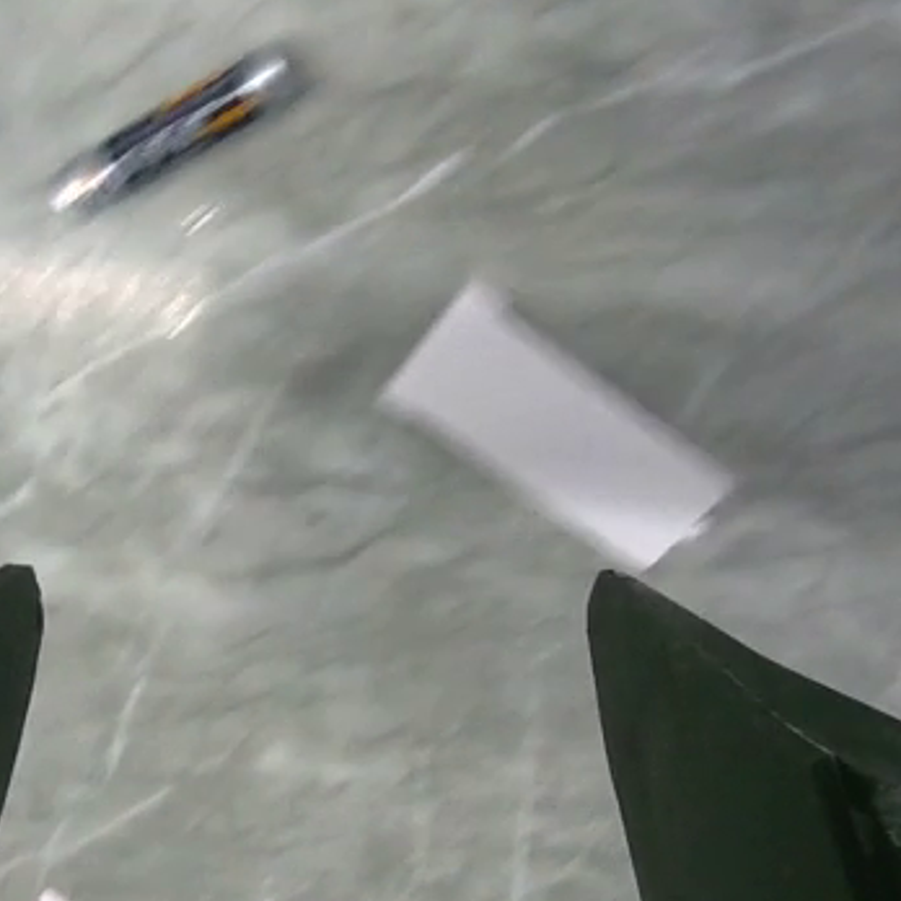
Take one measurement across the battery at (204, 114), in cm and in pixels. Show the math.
True size ~ 5.0 cm
Opposite edges: (49, 201), (295, 63)
Size in pixels = sqrt((295 - 49)**2 + (201 - 63)**2) = 282 px
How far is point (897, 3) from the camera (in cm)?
15.4
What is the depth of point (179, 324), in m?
0.189
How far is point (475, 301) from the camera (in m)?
0.181
